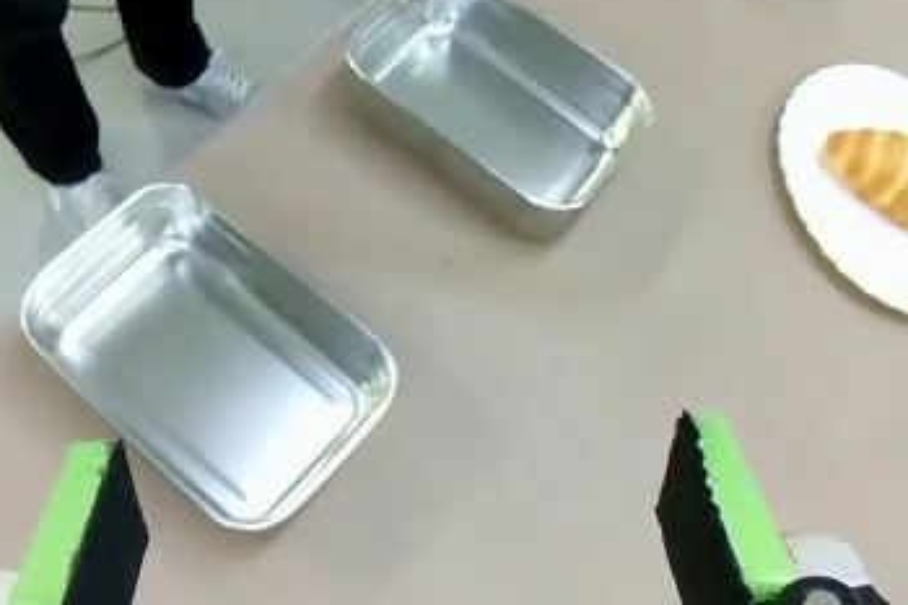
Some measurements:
<question>What's the minimum gripper opening that fits around the container at (470,79)? Answer in inches.</question>
<answer>7.4 in</answer>
